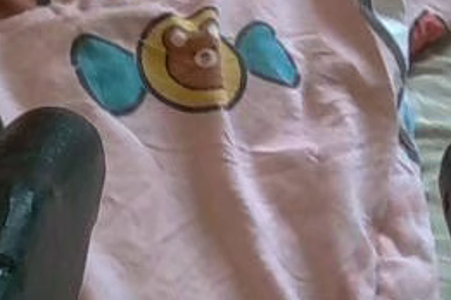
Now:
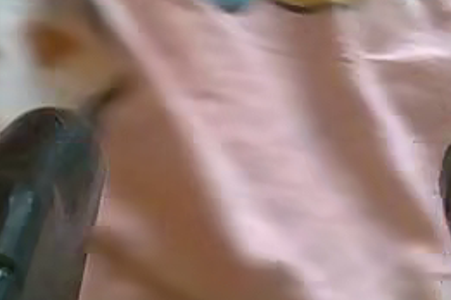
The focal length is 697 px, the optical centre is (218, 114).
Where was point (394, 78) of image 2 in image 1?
[270, 171]
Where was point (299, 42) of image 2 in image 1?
[186, 140]
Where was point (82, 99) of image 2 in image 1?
out of view
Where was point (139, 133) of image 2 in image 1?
hidden
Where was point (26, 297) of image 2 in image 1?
on the gripper
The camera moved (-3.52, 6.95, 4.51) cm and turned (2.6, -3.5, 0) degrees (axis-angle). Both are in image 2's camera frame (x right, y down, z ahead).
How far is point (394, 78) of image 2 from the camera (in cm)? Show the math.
Same point in image 1: (270, 171)
Lens distortion: small
With the camera's turn undone = (270, 171) rotated by (-2.6, 3.5, 0) degrees = (313, 203)
Disparity in y = 203 - 78 = 125 px
Pixels from centre = 203 - 114 = 89 px
Depth = (focal length * move down - pixels from centre * move ahead) / disparity = (697 * 6.95 - 89 * 4.51) / 125 = (4844.15 - 401.39) / 125 = 4442.76 / 125 = 35.5 cm
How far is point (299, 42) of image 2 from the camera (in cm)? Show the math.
Same point in image 1: (186, 140)
Lens distortion: small
With the camera's turn undone = (186, 140) rotated by (-2.6, 3.5, 0) degrees = (229, 172)
Disparity in y = 172 - 42 = 130 px
Pixels from centre = 172 - 114 = 58 px
Depth = (focal length * move down - pixels from centre * move ahead) / disparity = (697 * 6.95 - 58 * 4.51) / 130 = (4844.15 - 261.58) / 130 = 4582.57 / 130 = 35.3 cm
